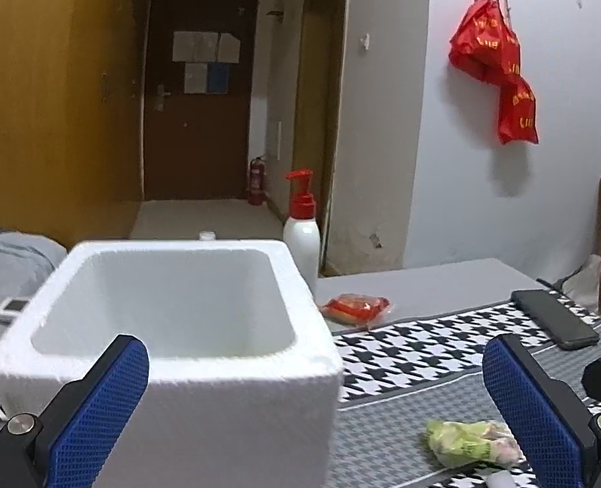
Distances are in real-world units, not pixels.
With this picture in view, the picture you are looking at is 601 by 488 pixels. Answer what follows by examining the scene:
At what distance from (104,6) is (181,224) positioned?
1.970 meters

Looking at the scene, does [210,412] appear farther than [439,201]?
No

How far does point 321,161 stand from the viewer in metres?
2.955

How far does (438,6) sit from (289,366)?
5.053ft

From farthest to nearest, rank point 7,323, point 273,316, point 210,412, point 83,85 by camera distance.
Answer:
point 83,85
point 7,323
point 273,316
point 210,412

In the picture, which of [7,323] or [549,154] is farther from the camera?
[549,154]

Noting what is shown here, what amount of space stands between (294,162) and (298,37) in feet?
3.174

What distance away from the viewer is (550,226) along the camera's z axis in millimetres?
1823

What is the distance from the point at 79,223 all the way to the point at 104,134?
0.683m

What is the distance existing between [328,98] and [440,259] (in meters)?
1.448

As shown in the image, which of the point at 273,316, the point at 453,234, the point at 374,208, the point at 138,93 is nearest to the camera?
the point at 273,316

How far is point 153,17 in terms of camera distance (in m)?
3.204

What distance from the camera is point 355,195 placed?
202.1 cm

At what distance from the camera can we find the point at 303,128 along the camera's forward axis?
2.879 metres

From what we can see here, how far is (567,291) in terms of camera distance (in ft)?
5.762

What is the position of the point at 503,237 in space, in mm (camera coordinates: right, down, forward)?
(948, -19, 1734)

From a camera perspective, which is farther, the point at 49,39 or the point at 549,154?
the point at 549,154

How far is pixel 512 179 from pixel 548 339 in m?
1.383

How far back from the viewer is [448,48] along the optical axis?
1343 mm

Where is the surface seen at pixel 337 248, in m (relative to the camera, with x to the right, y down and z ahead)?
(0.207, 0.025, 2.275)

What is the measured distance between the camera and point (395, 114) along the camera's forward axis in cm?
159.1

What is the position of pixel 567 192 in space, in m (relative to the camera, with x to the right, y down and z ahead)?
(1.400, -0.253, 1.788)

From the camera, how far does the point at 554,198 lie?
5.799ft
